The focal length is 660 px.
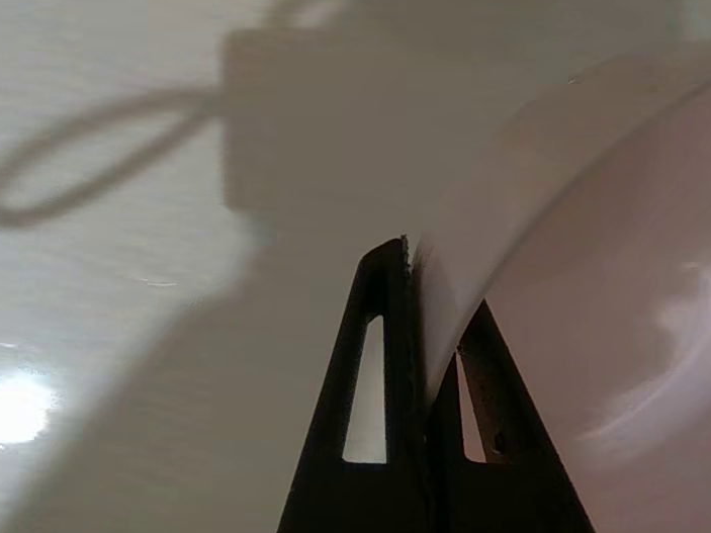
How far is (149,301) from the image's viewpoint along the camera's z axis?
23.9 cm

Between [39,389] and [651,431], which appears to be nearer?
[651,431]

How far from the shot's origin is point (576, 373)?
16.4 cm

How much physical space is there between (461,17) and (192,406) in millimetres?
184

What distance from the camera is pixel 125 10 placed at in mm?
223

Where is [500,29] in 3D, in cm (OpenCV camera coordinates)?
(5.8, -9.5, 27.0)

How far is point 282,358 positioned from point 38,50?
136mm

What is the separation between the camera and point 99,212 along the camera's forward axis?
0.229m

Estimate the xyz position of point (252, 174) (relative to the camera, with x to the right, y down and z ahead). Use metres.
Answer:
(-0.038, -0.034, 0.245)

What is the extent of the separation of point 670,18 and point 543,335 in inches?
8.27

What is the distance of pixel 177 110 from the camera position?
0.233 metres

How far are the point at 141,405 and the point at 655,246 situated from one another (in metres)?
0.183

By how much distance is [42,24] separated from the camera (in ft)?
0.706

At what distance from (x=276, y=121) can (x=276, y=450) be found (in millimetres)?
127

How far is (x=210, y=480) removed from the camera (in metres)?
0.253

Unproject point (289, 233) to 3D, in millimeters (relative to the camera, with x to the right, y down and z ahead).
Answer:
(-25, -12, 252)

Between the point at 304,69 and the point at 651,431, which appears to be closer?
the point at 651,431

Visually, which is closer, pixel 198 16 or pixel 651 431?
pixel 651 431

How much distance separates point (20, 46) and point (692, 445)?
231 millimetres

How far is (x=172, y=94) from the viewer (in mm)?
232

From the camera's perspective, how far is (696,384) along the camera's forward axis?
16.8cm
